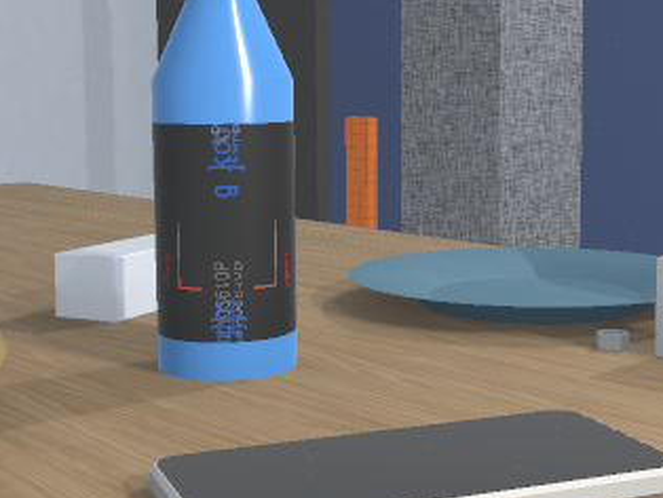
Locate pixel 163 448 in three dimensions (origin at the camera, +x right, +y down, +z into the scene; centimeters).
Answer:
(-5.3, 6.4, 41.0)

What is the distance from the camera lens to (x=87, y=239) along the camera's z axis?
0.92 m

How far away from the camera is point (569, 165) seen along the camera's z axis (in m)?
2.38

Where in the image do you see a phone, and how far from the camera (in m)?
[404, 482], 0.347 m

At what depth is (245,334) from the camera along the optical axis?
0.50 m

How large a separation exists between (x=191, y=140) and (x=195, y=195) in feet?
0.07

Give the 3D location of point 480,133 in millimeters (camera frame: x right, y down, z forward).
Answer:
(268, -208, 2290)

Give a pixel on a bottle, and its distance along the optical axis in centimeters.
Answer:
[224,180], 48.7 centimeters

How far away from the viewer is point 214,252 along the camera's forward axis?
1.609 feet

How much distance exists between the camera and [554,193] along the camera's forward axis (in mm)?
2363

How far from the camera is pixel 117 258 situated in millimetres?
612

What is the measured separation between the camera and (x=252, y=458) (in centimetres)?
37.0

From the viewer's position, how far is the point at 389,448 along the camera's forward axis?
14.89 inches

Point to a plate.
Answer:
(520, 283)
